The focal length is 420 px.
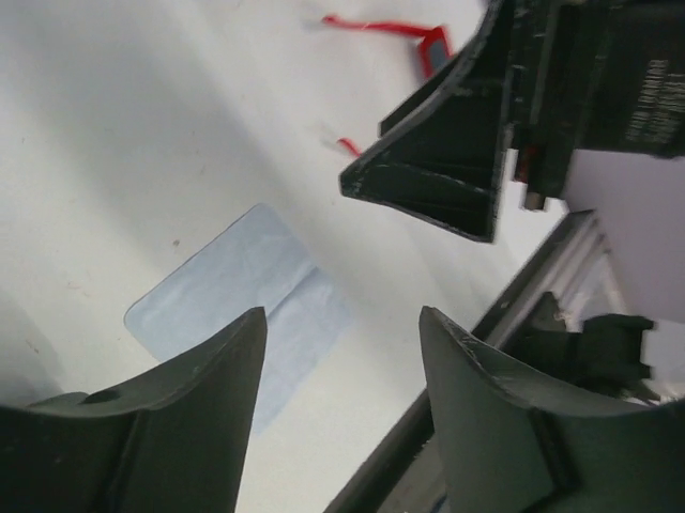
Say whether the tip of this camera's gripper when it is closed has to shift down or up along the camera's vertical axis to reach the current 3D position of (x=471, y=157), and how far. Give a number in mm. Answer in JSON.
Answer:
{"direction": "up", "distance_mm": 60}

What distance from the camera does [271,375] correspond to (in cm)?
32.7

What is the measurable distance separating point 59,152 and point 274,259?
0.526ft

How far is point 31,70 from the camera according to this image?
0.26m

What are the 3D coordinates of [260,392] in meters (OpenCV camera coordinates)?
(-0.066, 0.102, 0.321)

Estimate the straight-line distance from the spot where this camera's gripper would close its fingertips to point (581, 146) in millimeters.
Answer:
117

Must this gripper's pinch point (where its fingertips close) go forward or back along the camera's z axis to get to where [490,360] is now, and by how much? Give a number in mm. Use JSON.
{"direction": "back", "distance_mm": 54}

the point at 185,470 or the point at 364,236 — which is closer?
the point at 185,470

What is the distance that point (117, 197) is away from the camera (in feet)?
0.91

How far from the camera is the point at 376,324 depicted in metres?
0.40

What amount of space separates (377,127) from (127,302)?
28.0cm

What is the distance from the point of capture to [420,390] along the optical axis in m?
0.42

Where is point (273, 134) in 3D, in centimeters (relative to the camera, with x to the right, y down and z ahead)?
(-6.1, -10.6, 35.1)

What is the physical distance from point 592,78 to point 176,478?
16.6 centimetres

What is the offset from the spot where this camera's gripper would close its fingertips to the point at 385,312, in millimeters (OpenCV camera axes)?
(40, 33, 254)

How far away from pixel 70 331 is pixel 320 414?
196mm

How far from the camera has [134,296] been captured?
27.7 centimetres

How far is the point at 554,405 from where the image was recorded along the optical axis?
6.5cm

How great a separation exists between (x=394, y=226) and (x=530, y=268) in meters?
0.25

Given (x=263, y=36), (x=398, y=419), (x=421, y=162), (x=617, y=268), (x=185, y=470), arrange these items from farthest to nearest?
(x=617, y=268), (x=398, y=419), (x=263, y=36), (x=421, y=162), (x=185, y=470)

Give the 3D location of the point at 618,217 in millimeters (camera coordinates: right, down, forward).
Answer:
(439, -69, 669)

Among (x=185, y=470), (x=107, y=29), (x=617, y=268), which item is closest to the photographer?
(x=185, y=470)

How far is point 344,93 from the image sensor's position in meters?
0.40

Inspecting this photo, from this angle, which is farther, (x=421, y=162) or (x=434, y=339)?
(x=421, y=162)

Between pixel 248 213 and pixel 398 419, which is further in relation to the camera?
pixel 398 419

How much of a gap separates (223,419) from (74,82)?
274 mm

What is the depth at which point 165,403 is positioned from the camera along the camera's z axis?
0.227ft
